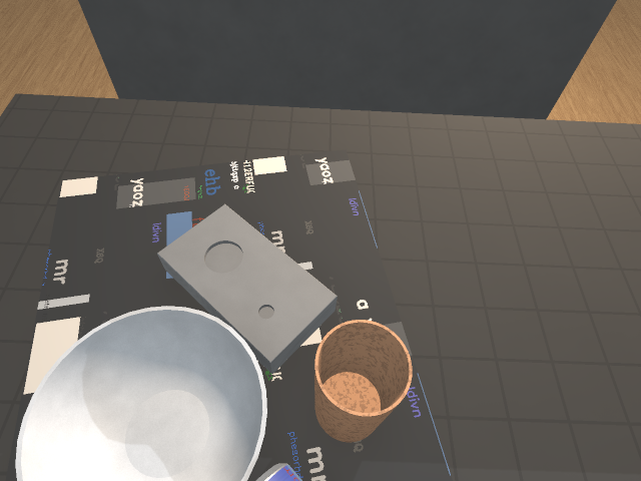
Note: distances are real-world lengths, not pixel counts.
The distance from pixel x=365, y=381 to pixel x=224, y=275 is 14.5 cm.
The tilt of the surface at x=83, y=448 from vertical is 44 degrees.
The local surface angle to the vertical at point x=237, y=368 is 32 degrees.
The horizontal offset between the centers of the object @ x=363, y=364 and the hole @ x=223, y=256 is 16.0 cm.
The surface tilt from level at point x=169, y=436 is 0 degrees.
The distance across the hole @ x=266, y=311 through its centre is 1.3 cm.
